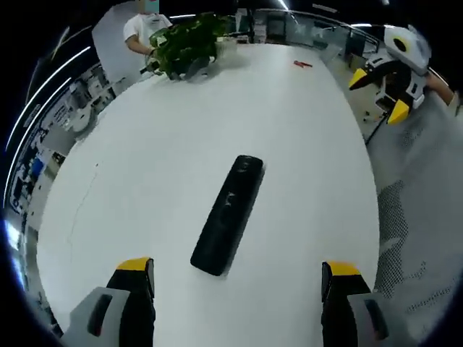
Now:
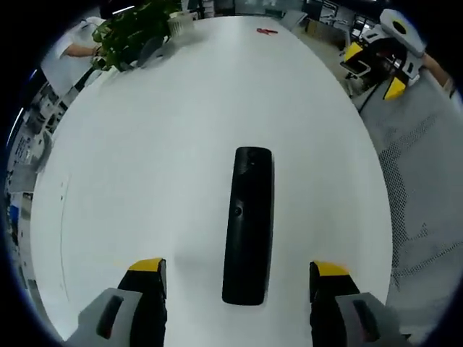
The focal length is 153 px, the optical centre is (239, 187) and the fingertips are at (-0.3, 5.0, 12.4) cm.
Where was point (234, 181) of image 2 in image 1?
[225, 183]
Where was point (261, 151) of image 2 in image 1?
[254, 160]
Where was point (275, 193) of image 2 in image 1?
[256, 197]
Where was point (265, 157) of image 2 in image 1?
[256, 166]
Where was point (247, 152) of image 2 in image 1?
[243, 160]
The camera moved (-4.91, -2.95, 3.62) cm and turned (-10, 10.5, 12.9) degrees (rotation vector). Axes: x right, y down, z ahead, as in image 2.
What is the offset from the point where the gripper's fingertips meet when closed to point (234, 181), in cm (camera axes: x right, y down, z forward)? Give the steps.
Same point in image 1: (225, 183)
Lens distortion: small
With the camera's turn undone = (225, 183) rotated by (10, -10.5, -12.9) degrees = (192, 162)
Disparity in x = 192 − 234 = -42 px
Pixels from centre = 192 − 239 = -47 px
Depth = (focal length × move right − pixels from centre × move ahead) / disparity = (153 × (-4.91) − (-47) × 3.62) / (-42) = (-751.23 − (-170.14)) / (-42) = -581.09 / (-42) = 13.8 cm
Right of the camera = (x − centre x) × depth / focal length = (234 − 239) × 13.8 / 153 = -0.5 cm
Down from the camera = (y − centre y) × depth / focal length = (181 − 187) × 13.8 / 153 = -0.5 cm
Offset = (right, down, depth) − fingertips = (-0.5, -0.5, 13.8) − (-0.3, 5.0, 12.4) = (-0.2, -5.5, 1.4) cm
Between the fingers? no
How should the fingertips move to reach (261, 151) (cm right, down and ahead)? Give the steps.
Same point in image 1: (254, 160)
Lens distortion: small
With the camera's turn undone = (254, 160) rotated by (10, -10.5, -12.9) degrees = (216, 132)
Disparity in x = 216 − 261 = -45 px
Pixels from centre = 216 − 239 = -23 px
Depth = (focal length × move right − pixels from centre × move ahead) / disparity = (153 × (-4.91) − (-23) × 3.62) / (-45) = (-751.23 − (-83.26)) / (-45) = -667.97 / (-45) = 14.8 cm
Right of the camera = (x − centre x) × depth / focal length = (261 − 239) × 14.8 / 153 = 2.1 cm
Down from the camera = (y − centre y) × depth / focal length = (151 − 187) × 14.8 / 153 = -3.5 cm
Offset = (right, down, depth) − fingertips = (2.1, -3.5, 14.8) − (-0.3, 5.0, 12.4) = (2.4, -8.5, 2.4) cm
Between the fingers? no
